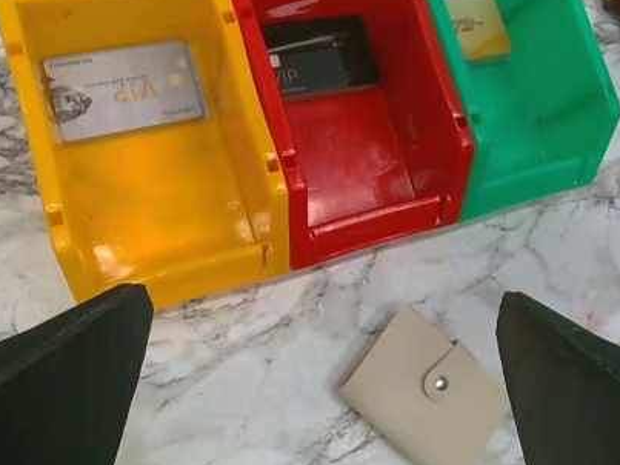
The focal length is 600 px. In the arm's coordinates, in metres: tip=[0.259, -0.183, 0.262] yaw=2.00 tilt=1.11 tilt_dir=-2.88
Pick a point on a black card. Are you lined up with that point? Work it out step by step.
Black card: pixel (320, 53)
Where the gripper would land if lowered vertically: (209, 340)
Error right in the picture ≈ 0.064 m
Error up in the picture ≈ 0.196 m
Picture right, in the arm's axes = (cos(yaw), sin(yaw)) = (cos(2.00), sin(2.00)) = (-0.416, 0.909)
Picture up, in the arm's axes = (-sin(yaw), cos(yaw)) = (-0.909, -0.416)
Move = error right × picture right + error up × picture up = 0.064 × (-0.416, 0.909) + 0.196 × (-0.909, -0.416) = (-0.205, -0.023) m
Target = tip + move = (0.259, -0.183) + (-0.205, -0.023) = (0.054, -0.206) m
Length of the move = √((-0.205)² + (-0.023)²) = 0.206 m
Lined up (within 0.02 m)? 0.206 ≥ 0.02, so no
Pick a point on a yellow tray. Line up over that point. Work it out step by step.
Yellow tray: pixel (139, 240)
Where the gripper would land if lowered vertically: (209, 340)
Error right in the picture ≈ -0.046 m
Error up in the picture ≈ 0.061 m
Picture right, in the arm's axes = (cos(yaw), sin(yaw)) = (cos(2.00), sin(2.00)) = (-0.416, 0.909)
Picture up, in the arm's axes = (-sin(yaw), cos(yaw)) = (-0.909, -0.416)
Move = error right × picture right + error up × picture up = -0.046 × (-0.416, 0.909) + 0.061 × (-0.909, -0.416) = (-0.036, -0.067) m
Target = tip + move = (0.259, -0.183) + (-0.036, -0.067) = (0.223, -0.250) m
Length of the move = √((-0.036)² + (-0.067)²) = 0.076 m
Lined up to begin with (within 0.02 m)? 0.076 ≥ 0.02, so no
